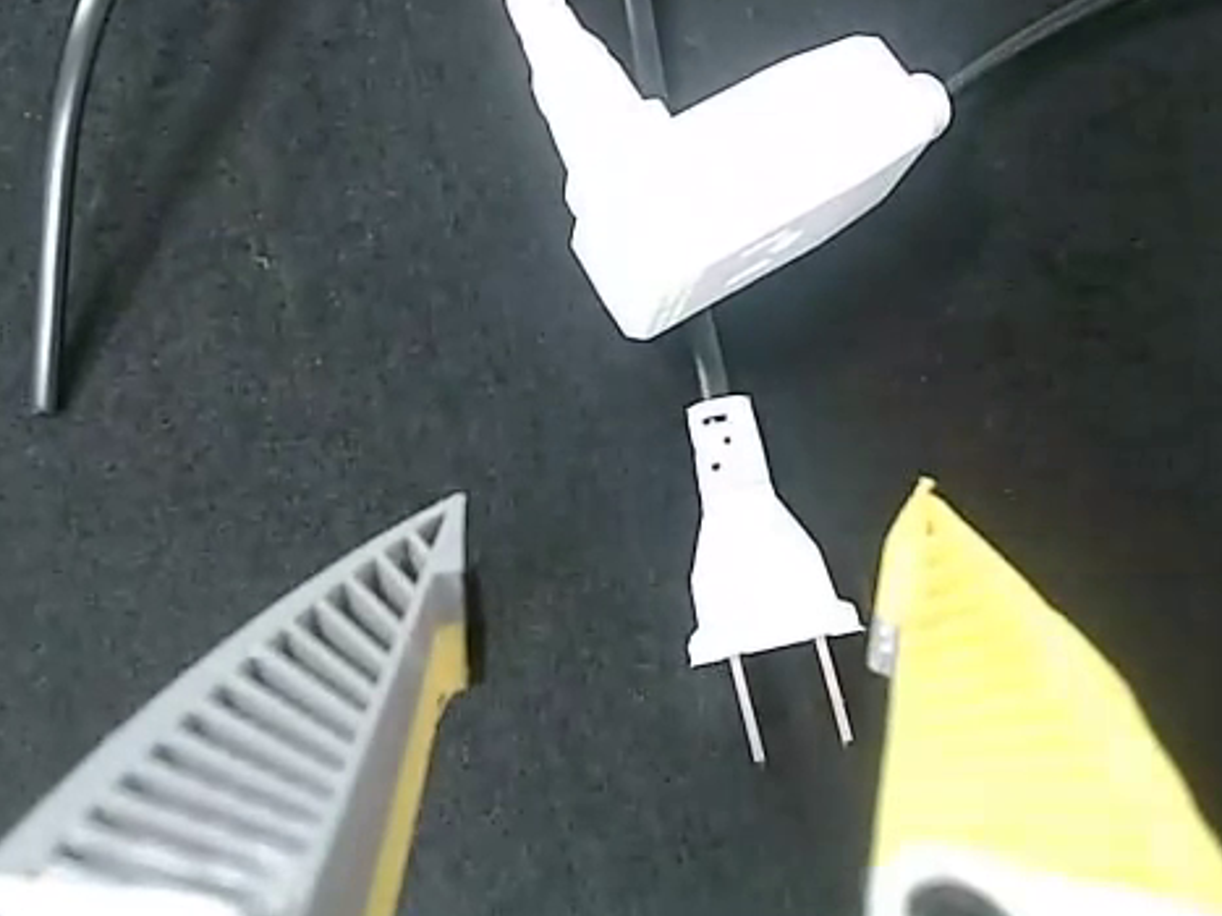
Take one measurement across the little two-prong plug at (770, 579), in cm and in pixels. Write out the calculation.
Physical size ≈ 2.0 cm
Edge pixels: (692, 579), (828, 579)
Apparent size = 828 - 692 = 136 px
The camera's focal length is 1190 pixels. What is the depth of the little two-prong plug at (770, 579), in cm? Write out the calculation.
Distance from the camera = focal length * physical size / apparent size = 1190 * 2.0 / 136 = 17.5 cm
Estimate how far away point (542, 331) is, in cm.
19.0
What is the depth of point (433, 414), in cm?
18.9
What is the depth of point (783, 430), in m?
0.18
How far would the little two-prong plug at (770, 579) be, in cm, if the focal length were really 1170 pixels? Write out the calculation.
Distance from the camera = focal length * physical size / apparent size = 1170 * 2.0 / 136 = 17.2 cm
